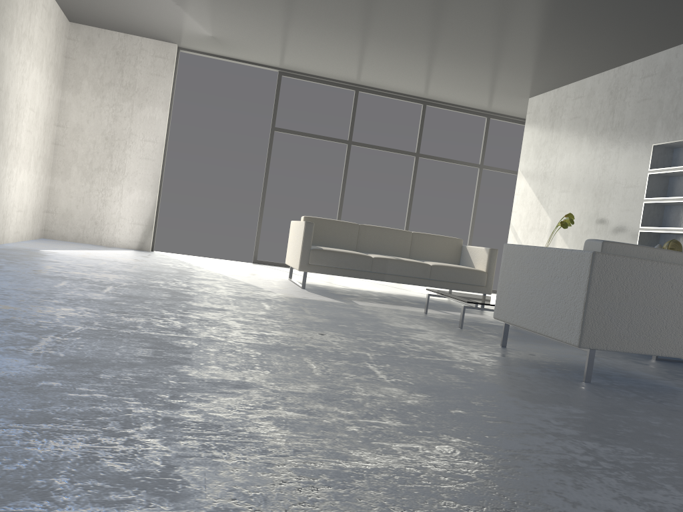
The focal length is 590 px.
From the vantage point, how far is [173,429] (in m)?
1.39

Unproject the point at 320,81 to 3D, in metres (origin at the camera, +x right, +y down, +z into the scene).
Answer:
(-0.27, -2.26, 7.65)

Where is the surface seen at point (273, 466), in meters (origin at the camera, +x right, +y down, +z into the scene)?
(-0.14, 0.45, 1.25)

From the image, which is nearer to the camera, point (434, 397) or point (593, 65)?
point (434, 397)

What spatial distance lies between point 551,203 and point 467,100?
2028 mm

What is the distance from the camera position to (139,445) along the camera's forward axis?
1.26m

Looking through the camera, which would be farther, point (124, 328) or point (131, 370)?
point (124, 328)

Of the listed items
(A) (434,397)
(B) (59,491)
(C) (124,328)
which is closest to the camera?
(B) (59,491)

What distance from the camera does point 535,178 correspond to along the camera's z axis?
6.87 meters

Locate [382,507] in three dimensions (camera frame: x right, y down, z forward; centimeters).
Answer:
(8, 48, 113)

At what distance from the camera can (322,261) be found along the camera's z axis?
5196 millimetres

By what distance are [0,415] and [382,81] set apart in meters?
6.74

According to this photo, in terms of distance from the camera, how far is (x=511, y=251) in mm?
3302

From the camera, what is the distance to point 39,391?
152 cm

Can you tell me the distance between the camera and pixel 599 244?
8.95 feet

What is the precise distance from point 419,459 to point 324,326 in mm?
1858

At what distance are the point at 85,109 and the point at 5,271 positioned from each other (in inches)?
149

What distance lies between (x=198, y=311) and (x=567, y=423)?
1.96 metres

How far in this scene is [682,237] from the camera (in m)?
4.97

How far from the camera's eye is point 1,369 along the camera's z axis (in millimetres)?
1657

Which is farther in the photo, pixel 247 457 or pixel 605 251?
pixel 605 251

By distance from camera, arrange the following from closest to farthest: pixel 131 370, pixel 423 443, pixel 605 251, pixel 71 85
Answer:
pixel 423 443, pixel 131 370, pixel 605 251, pixel 71 85

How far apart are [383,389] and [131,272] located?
312 cm
